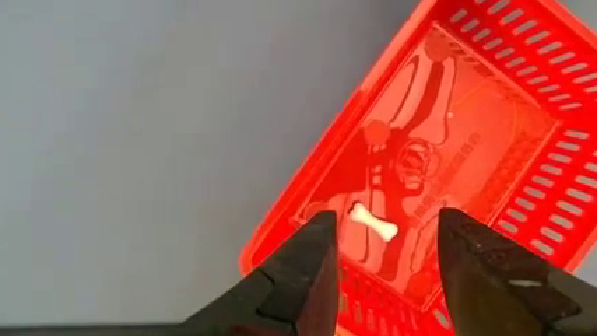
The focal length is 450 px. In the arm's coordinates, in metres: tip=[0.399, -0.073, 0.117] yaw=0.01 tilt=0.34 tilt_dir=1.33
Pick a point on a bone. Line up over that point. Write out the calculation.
Bone: at (386, 228)
Where the gripper would land: (343, 191)
Error right in the image: about 0.021 m
Error up in the image: about -0.018 m
Image right, in the arm's axes = (cos(yaw), sin(yaw)) = (cos(0.01), sin(0.01)) = (1.000, 0.010)
Image up, in the arm's axes = (-sin(yaw), cos(yaw)) = (-0.010, 1.000)
Move = error right * image right + error up * image up = 0.021 * (1.000, 0.010) + (-0.018) * (-0.010, 1.000) = (0.021, -0.018) m
Target = tip + move = (0.399, -0.073) + (0.021, -0.018) = (0.420, -0.091) m
Length of the move = sqrt(0.021^2 + (-0.018)^2) = 0.028 m
Already lined up (within 0.02 m)? 0.028 >= 0.02, so no
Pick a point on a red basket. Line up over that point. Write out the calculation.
Red basket: at (504, 123)
Where the gripper would land: (343, 191)
Error right in the image: about 0.081 m
Error up in the image: about 0.034 m
Image right, in the arm's axes = (cos(yaw), sin(yaw)) = (cos(0.01), sin(0.01)) = (1.000, 0.010)
Image up, in the arm's axes = (-sin(yaw), cos(yaw)) = (-0.010, 1.000)
Move = error right * image right + error up * image up = 0.081 * (1.000, 0.010) + 0.034 * (-0.010, 1.000) = (0.081, 0.035) m
Target = tip + move = (0.399, -0.073) + (0.081, 0.035) = (0.480, -0.038) m
Length of the move = sqrt(0.081^2 + 0.035^2) = 0.088 m
Already lined up (within 0.02 m)? 0.088 >= 0.02, so no
